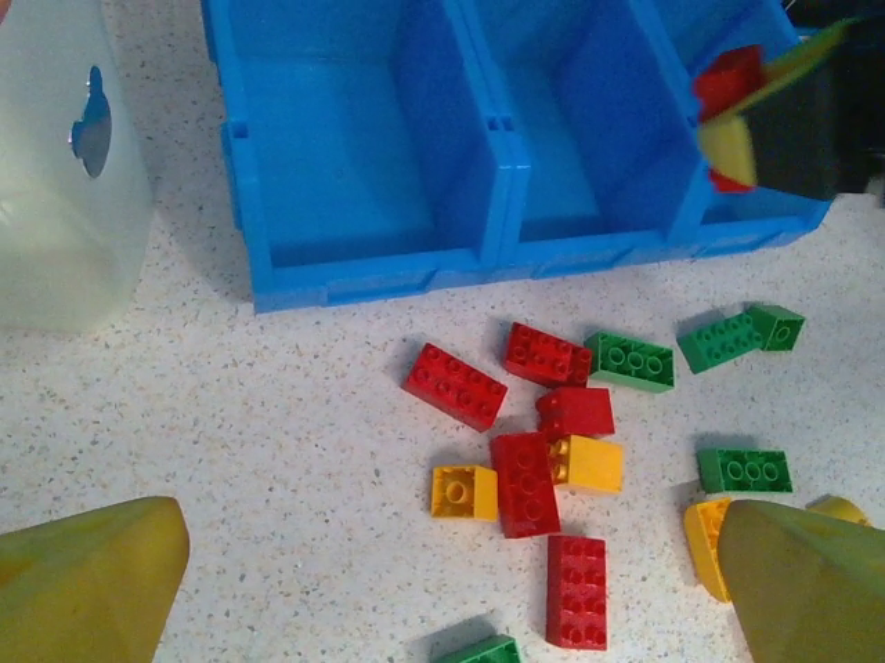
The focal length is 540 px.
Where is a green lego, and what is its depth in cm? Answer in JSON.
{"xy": [716, 344], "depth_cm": 42.8}
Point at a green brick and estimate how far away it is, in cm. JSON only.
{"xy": [628, 362], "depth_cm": 39.5}
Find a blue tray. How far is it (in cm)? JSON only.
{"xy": [419, 145], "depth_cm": 41.1}
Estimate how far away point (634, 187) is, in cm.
41.7
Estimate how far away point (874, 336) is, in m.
0.508
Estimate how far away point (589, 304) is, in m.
0.430
